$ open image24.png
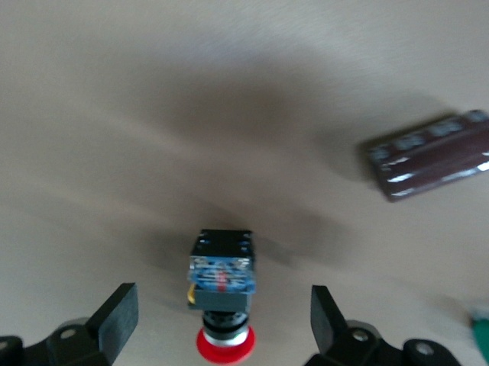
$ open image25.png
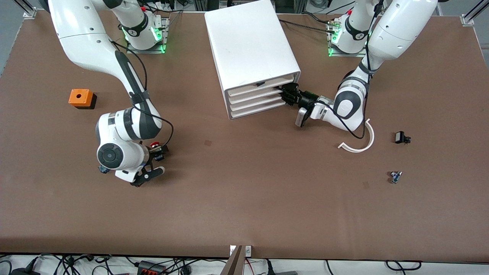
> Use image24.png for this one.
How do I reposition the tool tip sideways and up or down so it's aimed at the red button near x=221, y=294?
0.003 m left / 0.004 m down
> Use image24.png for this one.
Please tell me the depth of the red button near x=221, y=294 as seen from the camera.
0.168 m
